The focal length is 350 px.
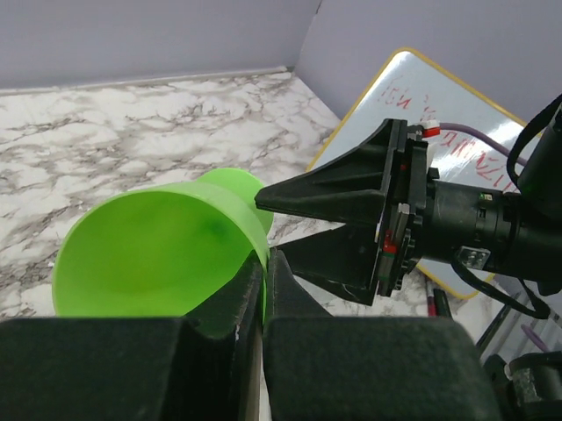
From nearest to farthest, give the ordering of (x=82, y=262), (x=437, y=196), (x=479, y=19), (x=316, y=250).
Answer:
(x=82, y=262) < (x=437, y=196) < (x=316, y=250) < (x=479, y=19)

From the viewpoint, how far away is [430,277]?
0.573 metres

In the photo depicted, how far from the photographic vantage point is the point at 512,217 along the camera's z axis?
0.212 m

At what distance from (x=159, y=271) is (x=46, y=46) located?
0.540 metres

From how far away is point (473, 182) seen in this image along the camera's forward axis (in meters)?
0.550

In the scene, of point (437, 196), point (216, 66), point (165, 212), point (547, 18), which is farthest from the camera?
point (216, 66)

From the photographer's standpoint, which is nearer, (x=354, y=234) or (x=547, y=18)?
(x=354, y=234)

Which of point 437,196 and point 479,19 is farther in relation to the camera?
point 479,19

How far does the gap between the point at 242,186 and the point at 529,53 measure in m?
0.573

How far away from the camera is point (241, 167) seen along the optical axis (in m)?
0.602

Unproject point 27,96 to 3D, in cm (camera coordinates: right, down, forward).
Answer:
(-39.8, -18.3, 52.8)

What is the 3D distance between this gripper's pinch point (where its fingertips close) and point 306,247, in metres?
0.114

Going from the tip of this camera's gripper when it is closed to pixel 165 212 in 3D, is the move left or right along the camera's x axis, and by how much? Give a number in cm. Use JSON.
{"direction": "left", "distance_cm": 5.1}

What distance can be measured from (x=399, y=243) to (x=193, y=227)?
0.121 metres

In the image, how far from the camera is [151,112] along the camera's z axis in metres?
0.606

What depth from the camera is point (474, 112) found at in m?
0.546

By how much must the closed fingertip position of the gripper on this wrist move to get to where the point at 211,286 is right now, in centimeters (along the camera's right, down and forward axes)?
(-3.1, 1.9, 3.1)

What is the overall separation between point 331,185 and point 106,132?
0.459m

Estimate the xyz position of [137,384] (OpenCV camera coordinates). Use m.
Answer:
(-0.013, 0.016, 0.031)

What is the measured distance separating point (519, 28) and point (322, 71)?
1.404 feet

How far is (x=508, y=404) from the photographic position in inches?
16.83

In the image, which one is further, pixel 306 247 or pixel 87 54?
pixel 87 54

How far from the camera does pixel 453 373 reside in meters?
0.031

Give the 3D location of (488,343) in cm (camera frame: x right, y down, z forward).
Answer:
(33.7, 21.2, 56.1)

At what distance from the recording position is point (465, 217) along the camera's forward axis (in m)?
0.216

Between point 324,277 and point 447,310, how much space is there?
0.405 meters

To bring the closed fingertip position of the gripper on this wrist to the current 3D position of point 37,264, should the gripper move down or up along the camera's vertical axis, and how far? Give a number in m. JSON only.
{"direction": "down", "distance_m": 0.038}
